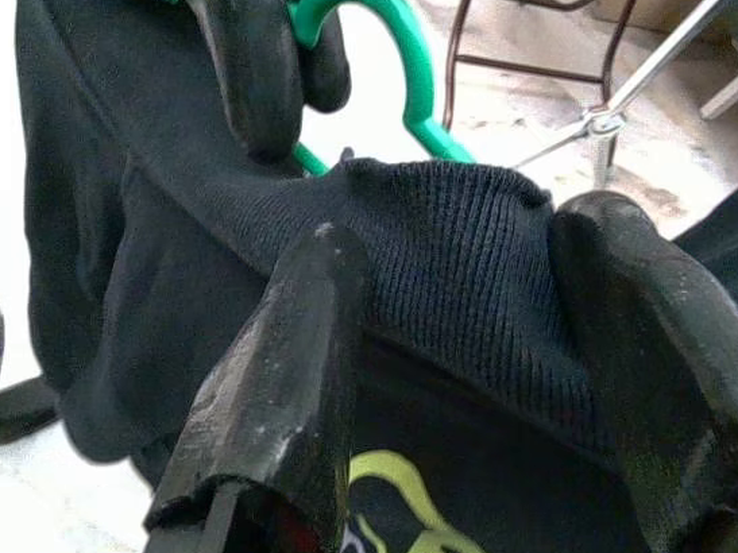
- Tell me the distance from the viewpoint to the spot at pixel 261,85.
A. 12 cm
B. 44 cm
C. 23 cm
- A. 12 cm
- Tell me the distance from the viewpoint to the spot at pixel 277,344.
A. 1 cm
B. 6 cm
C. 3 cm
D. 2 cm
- B. 6 cm
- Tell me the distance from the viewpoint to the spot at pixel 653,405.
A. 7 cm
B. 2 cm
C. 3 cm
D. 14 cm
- A. 7 cm
